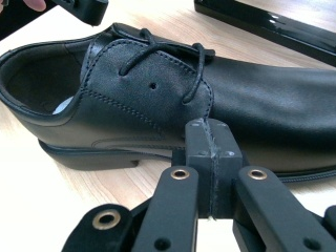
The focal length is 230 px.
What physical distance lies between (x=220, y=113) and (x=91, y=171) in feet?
0.466

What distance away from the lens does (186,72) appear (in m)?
0.128

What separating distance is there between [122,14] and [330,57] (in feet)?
0.976

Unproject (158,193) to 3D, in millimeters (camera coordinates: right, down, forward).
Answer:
(-3, 19, 63)

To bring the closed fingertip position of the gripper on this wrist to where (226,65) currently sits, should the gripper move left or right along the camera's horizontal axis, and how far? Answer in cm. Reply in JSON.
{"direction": "right", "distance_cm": 2.0}

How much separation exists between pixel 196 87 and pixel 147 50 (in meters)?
0.033

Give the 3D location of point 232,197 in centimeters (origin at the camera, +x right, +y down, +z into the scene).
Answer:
(2.3, 2.5, 7.8)

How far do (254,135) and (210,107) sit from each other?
0.030 meters

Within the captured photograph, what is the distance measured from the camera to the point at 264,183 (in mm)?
65

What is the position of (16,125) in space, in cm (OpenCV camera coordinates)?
(-18.0, -0.1, 28.6)

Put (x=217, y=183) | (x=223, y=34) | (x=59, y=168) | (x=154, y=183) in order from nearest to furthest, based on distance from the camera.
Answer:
(x=217, y=183), (x=154, y=183), (x=59, y=168), (x=223, y=34)

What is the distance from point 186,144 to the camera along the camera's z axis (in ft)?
0.284

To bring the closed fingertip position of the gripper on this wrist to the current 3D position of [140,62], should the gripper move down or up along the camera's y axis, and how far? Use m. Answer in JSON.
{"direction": "up", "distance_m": 0.042}

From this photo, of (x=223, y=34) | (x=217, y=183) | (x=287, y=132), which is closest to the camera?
(x=217, y=183)

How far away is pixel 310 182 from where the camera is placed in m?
0.151

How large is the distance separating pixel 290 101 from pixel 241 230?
0.090 meters

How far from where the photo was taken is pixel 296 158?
132mm

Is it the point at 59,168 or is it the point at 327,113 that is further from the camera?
the point at 59,168

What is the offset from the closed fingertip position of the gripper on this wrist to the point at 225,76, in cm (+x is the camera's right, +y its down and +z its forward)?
(1.7, -3.7, 2.5)

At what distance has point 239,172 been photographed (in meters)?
0.072

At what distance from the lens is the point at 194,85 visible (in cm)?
12.3

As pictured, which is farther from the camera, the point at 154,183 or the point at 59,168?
the point at 59,168

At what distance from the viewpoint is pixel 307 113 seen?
12.4 centimetres

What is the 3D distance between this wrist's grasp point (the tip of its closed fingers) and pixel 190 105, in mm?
26

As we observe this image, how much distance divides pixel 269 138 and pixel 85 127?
11.7cm

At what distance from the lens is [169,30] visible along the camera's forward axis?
0.303 m

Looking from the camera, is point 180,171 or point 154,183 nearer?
point 180,171
